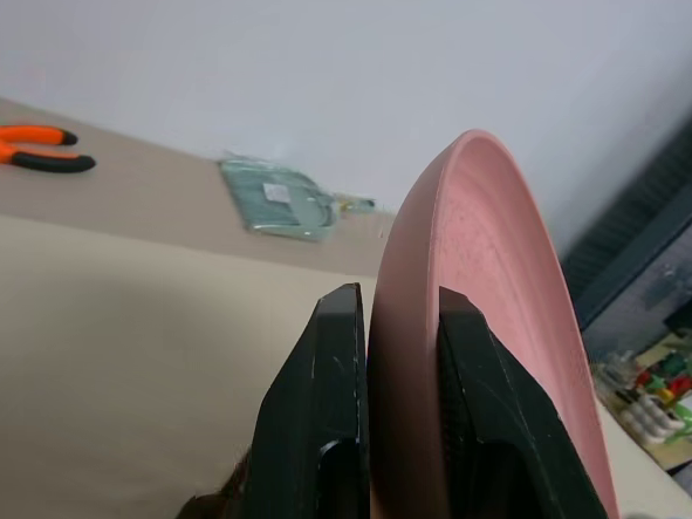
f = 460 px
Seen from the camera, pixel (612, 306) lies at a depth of 88cm.
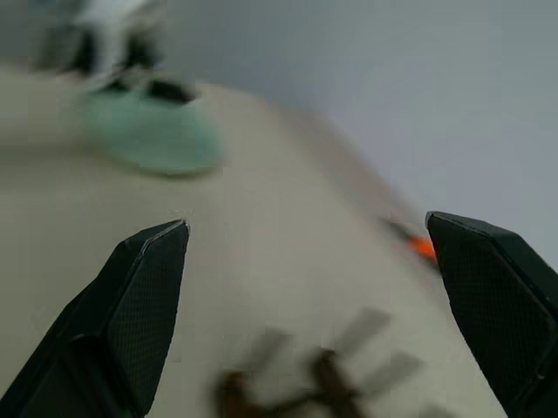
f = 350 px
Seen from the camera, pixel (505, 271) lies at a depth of 7cm.
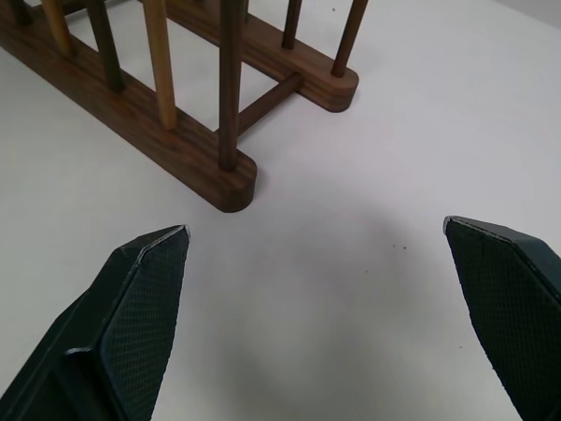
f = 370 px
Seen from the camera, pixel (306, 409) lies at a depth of 12cm.
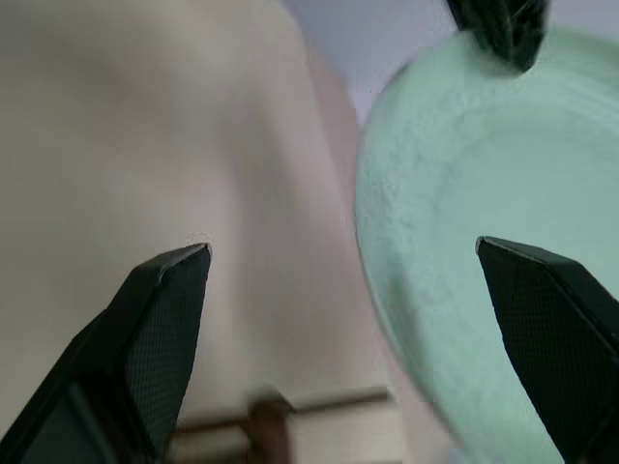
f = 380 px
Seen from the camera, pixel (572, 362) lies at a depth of 7cm.
